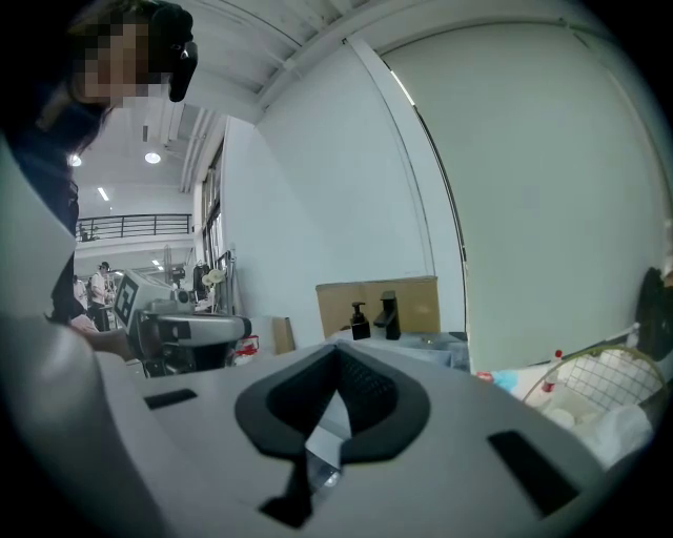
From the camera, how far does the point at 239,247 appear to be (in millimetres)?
1540

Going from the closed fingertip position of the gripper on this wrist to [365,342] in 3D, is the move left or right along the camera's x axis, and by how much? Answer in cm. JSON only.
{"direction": "right", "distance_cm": 11.3}

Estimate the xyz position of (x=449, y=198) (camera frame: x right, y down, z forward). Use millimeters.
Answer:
(395, -236, 458)

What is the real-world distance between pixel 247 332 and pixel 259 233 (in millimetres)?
1259

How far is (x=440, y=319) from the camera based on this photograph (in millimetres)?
494

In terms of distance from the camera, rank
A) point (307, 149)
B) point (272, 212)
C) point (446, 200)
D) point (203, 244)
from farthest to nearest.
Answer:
1. point (203, 244)
2. point (272, 212)
3. point (307, 149)
4. point (446, 200)

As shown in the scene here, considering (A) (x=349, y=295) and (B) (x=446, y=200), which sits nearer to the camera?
(B) (x=446, y=200)

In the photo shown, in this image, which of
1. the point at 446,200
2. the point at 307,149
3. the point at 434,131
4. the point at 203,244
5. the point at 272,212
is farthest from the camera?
the point at 203,244

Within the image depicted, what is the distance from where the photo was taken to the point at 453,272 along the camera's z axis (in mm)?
462

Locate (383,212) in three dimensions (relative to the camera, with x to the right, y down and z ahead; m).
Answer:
(0.194, -0.218, 0.616)

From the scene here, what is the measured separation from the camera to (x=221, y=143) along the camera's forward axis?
2916mm

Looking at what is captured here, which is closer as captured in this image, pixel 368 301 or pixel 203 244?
pixel 368 301

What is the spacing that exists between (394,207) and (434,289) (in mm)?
344

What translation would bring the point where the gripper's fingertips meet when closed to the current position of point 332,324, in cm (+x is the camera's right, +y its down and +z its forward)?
(-1.0, 25.6, 70.1)

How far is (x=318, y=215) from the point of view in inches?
32.54

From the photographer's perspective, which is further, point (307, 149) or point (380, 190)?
point (307, 149)

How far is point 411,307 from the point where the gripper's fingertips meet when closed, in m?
0.54

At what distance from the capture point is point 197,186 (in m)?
3.98

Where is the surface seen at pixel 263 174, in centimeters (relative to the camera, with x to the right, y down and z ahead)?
(-60.3, -75.8, 114.5)

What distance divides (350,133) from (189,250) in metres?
5.63

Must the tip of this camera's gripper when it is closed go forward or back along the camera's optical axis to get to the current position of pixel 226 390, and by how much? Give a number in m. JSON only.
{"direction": "back", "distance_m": 0.063}

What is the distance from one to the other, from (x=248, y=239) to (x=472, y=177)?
1.66 meters

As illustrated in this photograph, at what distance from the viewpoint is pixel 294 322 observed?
1.05m

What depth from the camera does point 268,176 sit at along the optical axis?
43.18 inches

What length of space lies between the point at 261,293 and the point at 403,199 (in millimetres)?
1290

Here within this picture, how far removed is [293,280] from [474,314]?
3.243 feet

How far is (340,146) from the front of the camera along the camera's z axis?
0.70 meters
